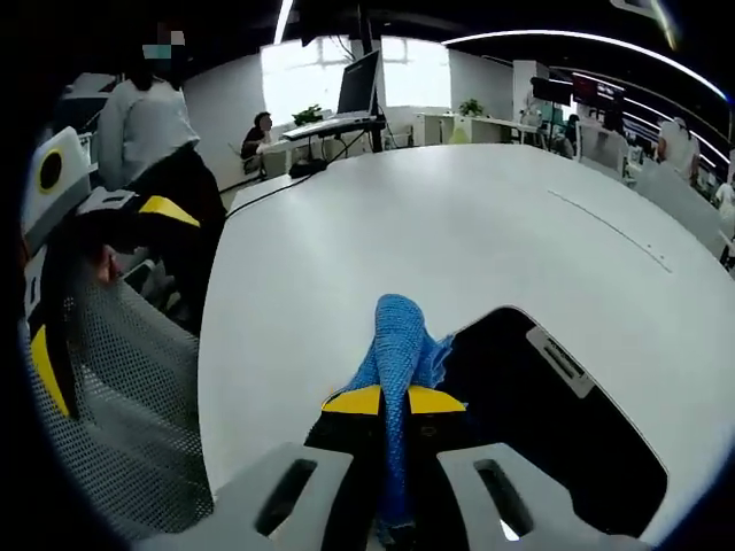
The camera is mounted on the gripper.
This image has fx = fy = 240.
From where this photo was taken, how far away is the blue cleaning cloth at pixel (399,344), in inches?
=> 4.5 inches or so.
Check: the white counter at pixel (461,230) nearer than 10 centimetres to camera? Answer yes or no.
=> no
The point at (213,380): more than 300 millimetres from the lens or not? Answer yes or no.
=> no
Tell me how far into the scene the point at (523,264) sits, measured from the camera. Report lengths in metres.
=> 0.205 metres from the camera.
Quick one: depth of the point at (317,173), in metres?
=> 0.509 metres from the camera.
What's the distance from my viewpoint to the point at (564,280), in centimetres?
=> 18.2 centimetres from the camera.
